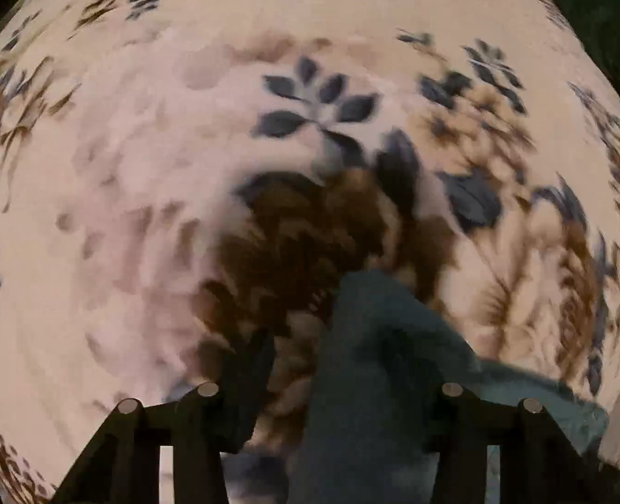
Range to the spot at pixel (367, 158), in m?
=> 0.174 m.
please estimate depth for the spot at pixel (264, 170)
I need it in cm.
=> 16.5 cm.
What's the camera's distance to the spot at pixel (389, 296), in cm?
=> 14.9 cm.
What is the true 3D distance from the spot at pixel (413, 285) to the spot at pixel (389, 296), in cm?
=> 2.8 cm.
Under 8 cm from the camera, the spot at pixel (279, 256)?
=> No.
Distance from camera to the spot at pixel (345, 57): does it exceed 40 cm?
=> No.
